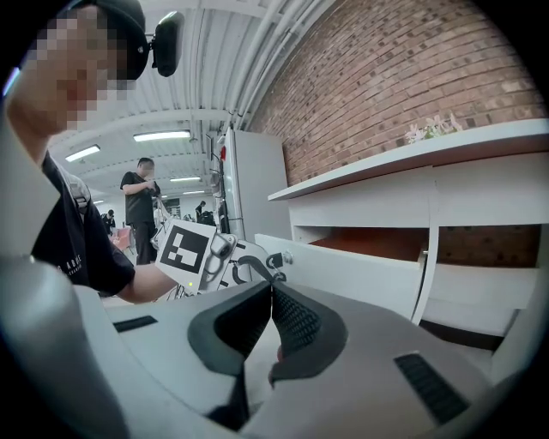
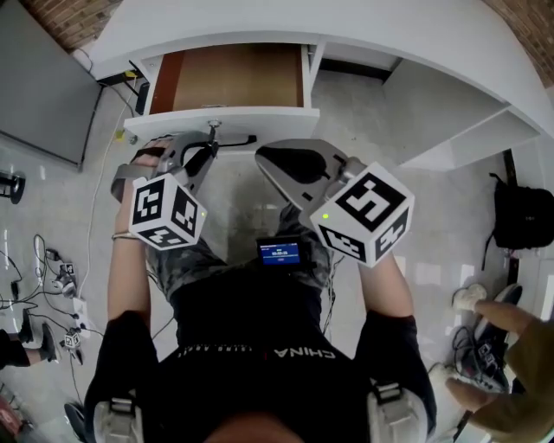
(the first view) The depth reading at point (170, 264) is 0.13 meters.
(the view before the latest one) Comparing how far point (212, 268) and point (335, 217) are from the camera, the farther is point (335, 217).
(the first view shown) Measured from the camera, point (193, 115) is 1.96 meters away.
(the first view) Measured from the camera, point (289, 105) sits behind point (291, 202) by 0.78 meters.
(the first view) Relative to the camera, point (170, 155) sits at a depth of 3.38 meters.
